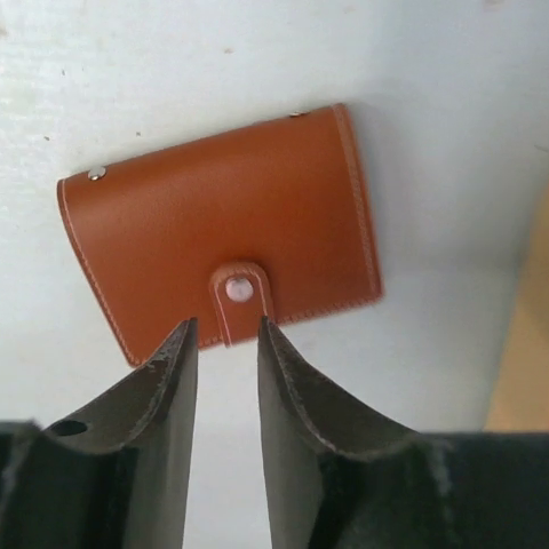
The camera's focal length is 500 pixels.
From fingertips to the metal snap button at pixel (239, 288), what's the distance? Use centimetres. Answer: approx 3.3 cm
